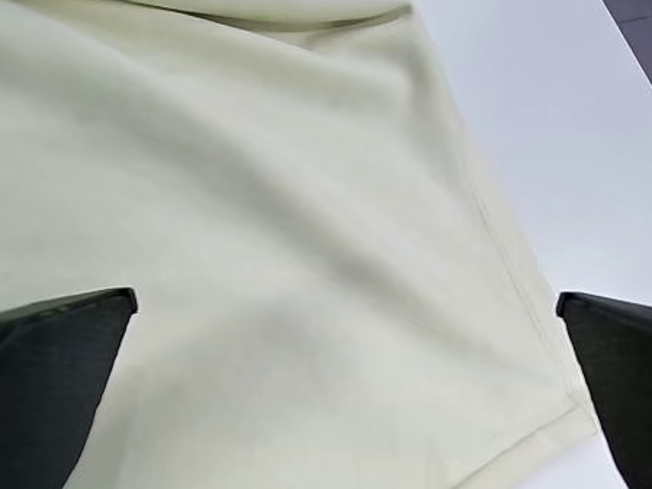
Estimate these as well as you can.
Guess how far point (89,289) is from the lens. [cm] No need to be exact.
12 cm
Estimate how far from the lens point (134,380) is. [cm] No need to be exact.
11 cm
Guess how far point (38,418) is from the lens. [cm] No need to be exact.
7 cm
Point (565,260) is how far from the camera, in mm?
209 mm
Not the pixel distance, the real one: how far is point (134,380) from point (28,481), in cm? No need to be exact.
4 cm
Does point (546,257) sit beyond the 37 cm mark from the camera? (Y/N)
N
